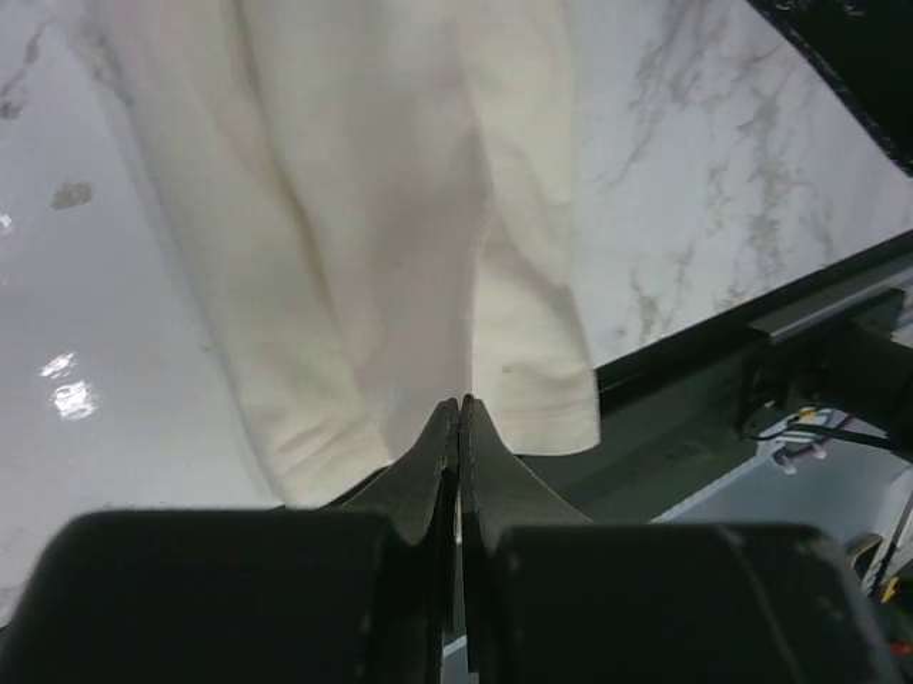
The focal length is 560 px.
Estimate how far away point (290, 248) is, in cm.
18.8
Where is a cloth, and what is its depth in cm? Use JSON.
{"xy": [360, 160], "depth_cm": 18.5}
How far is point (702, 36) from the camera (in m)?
0.25
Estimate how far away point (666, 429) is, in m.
0.36
